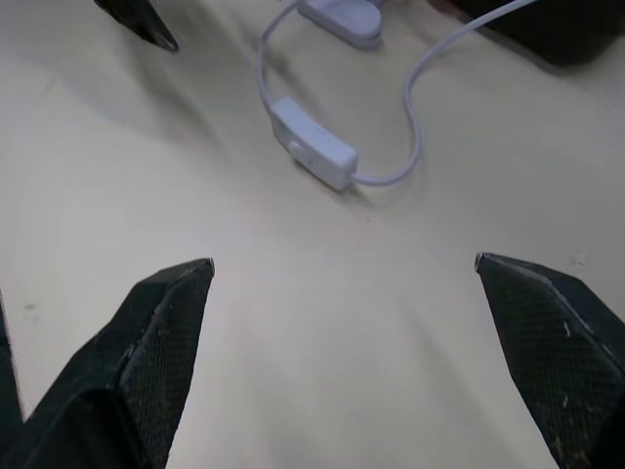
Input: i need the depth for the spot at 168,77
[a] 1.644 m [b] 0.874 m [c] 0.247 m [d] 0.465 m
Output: c
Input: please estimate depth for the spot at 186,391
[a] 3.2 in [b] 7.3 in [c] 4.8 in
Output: a
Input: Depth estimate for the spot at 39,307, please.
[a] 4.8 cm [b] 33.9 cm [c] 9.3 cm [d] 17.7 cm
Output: d
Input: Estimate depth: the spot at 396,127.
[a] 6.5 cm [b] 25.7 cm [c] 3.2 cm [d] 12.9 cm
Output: b
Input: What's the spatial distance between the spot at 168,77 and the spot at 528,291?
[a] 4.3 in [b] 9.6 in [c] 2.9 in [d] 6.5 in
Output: b
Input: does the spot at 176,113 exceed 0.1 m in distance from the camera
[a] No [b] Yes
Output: b
